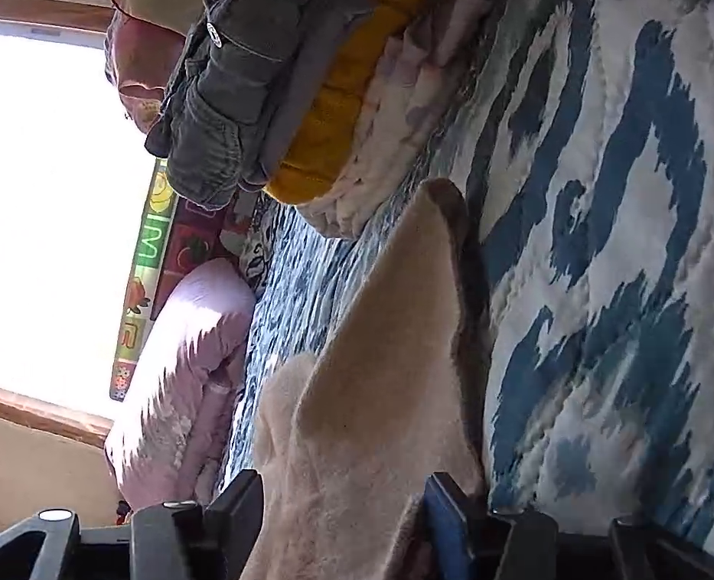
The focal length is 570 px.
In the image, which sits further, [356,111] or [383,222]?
[383,222]

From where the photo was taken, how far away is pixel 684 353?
0.301ft

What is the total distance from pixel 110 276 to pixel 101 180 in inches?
13.02

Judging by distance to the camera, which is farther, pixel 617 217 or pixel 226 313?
pixel 226 313

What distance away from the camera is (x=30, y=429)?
1.900m

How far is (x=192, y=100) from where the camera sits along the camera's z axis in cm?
31.3

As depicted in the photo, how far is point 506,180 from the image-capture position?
192mm

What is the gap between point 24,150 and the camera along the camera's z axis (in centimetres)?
168.5

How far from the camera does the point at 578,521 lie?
0.104m

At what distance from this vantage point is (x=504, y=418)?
0.478 feet

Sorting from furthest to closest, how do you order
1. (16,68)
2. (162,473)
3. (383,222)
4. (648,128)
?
1. (16,68)
2. (162,473)
3. (383,222)
4. (648,128)

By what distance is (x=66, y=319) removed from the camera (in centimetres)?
185.1

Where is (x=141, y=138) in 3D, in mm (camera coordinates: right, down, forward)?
(-702, -512, 1741)

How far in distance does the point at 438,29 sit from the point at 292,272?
22.24 inches

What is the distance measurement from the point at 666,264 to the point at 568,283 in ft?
0.117

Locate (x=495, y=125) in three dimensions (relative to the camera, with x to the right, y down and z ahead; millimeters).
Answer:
(56, -67, 219)

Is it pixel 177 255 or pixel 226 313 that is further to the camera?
pixel 177 255

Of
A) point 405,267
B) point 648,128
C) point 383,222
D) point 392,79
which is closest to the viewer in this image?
point 648,128

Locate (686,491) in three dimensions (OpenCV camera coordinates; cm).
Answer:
(5.6, 3.3, 8.0)

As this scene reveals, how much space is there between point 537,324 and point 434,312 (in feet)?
0.144

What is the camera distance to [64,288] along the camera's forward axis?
1823mm

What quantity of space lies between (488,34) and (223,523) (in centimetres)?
25.3

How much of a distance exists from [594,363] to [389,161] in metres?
0.265
